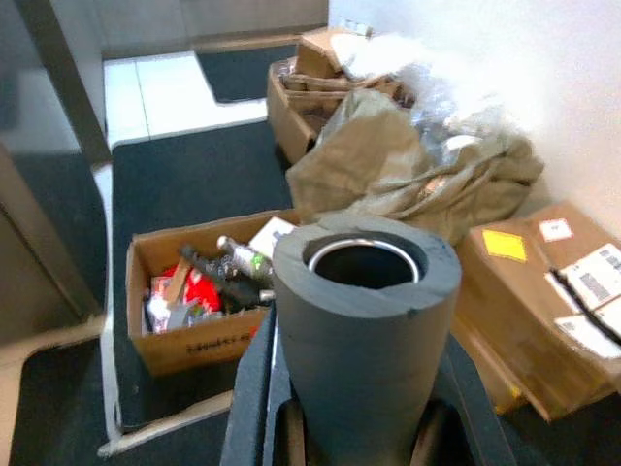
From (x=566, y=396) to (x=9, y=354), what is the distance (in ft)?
4.114

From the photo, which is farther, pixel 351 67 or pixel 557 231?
pixel 351 67

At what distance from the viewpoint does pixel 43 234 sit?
0.830 meters

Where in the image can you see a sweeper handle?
(360, 330)

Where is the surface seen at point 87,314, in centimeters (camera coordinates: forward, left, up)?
(102.6, 58.5, -22.7)

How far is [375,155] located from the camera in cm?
93.0

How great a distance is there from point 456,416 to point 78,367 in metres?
1.111

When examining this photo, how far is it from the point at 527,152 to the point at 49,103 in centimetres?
119.6

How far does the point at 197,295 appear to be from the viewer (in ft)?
3.238

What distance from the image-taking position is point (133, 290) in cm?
92.9

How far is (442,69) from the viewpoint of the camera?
1138 millimetres

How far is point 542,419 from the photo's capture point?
891 mm

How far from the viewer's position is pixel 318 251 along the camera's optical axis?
0.227 ft

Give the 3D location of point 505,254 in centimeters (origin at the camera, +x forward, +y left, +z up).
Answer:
(85.0, -41.8, -6.0)

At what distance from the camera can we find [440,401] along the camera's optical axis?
0.069 meters

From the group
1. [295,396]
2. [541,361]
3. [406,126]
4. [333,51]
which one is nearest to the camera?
[295,396]

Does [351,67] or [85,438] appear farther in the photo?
[351,67]

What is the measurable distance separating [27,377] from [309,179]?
821 millimetres
